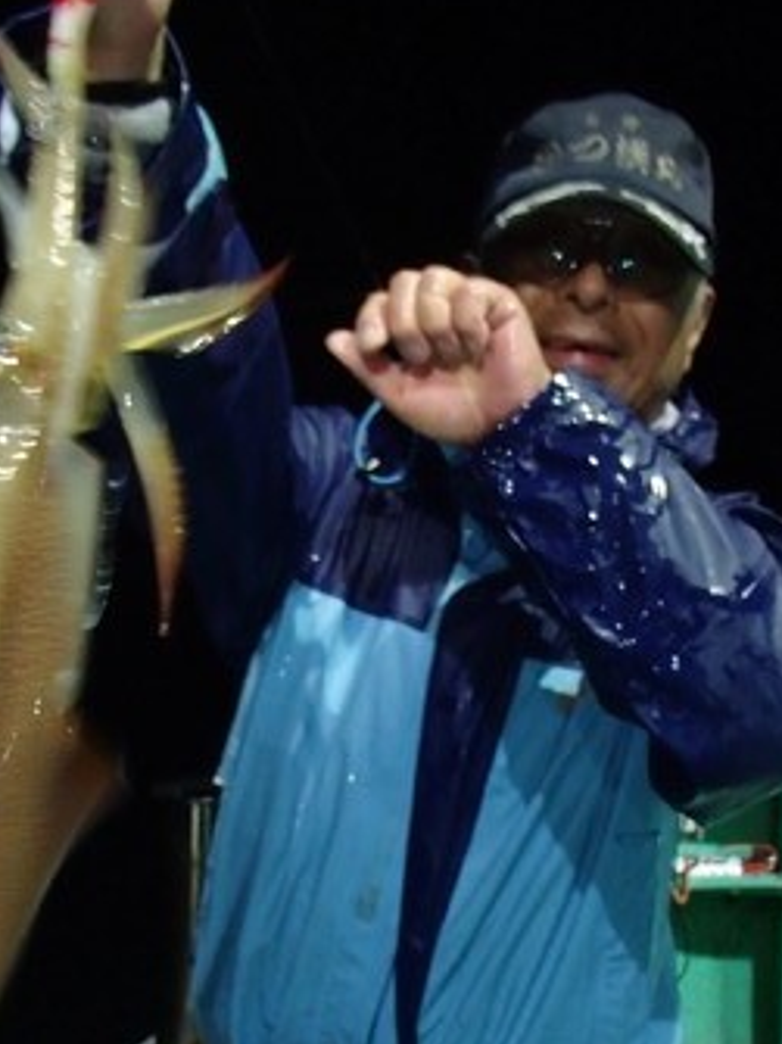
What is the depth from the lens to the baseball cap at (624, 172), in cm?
96.1
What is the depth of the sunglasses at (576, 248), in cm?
97.8
